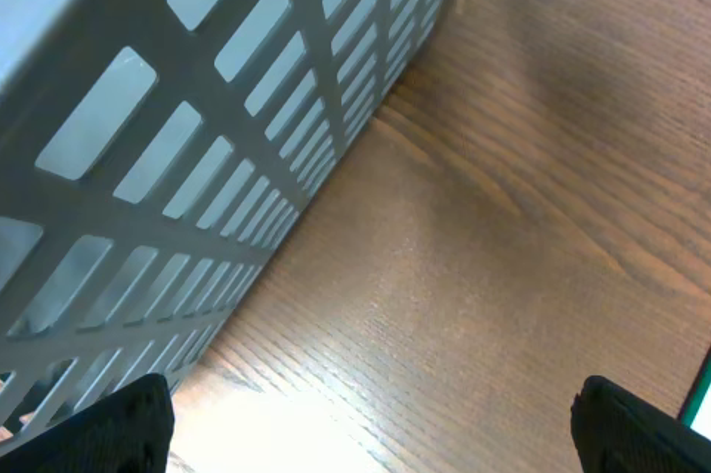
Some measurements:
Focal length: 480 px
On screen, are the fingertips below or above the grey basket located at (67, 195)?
Below.

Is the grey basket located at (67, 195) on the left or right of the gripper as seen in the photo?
Left.

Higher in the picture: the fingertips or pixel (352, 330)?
Pixel (352, 330).

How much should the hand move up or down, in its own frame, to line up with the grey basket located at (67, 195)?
Up: 3.3 cm.

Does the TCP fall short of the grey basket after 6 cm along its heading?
No.

